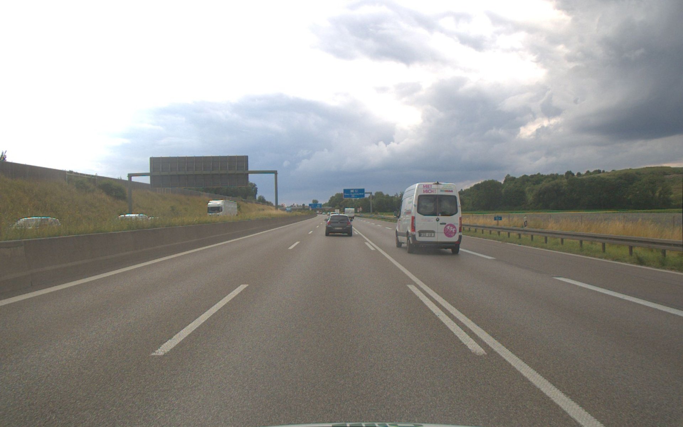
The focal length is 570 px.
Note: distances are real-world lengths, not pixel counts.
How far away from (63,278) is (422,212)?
12023mm

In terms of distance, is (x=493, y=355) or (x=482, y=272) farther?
(x=482, y=272)

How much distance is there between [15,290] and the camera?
11.0 metres

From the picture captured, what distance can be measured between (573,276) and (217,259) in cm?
1069

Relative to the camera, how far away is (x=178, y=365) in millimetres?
5740

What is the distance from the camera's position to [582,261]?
18.3 m

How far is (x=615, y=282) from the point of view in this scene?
12849mm

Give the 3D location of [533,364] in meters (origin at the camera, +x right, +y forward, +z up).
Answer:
(1.91, 5.88, -1.50)

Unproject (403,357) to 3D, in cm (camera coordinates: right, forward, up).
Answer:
(60, 605, -148)

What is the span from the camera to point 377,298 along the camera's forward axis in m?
10.4

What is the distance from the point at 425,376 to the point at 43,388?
11.3 feet

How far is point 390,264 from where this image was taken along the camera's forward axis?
17.2 meters

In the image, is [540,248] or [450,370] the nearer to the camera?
[450,370]

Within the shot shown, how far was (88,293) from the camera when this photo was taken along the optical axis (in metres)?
10.8

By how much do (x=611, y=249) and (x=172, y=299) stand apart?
19.1m

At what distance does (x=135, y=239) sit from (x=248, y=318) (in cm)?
1097

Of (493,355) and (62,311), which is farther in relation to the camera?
(62,311)

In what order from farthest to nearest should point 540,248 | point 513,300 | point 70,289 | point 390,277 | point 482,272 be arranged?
point 540,248 → point 482,272 → point 390,277 → point 70,289 → point 513,300

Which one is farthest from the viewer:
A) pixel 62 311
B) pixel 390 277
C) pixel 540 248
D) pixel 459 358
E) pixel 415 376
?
pixel 540 248

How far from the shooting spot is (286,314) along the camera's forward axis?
8684 millimetres

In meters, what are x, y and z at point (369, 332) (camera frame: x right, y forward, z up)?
(0.28, 7.26, -1.48)

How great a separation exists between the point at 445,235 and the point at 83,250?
1195 cm

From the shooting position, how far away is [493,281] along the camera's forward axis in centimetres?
1315
